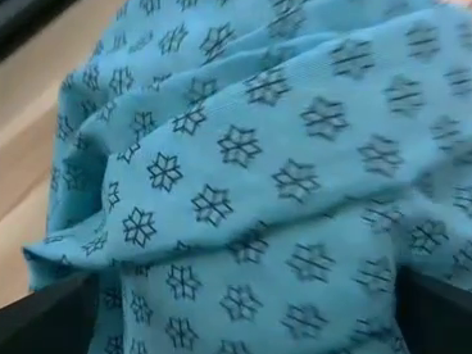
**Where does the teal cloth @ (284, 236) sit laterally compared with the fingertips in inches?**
Right: 0.3 inches

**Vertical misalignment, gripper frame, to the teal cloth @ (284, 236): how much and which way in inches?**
Up: 0.7 inches

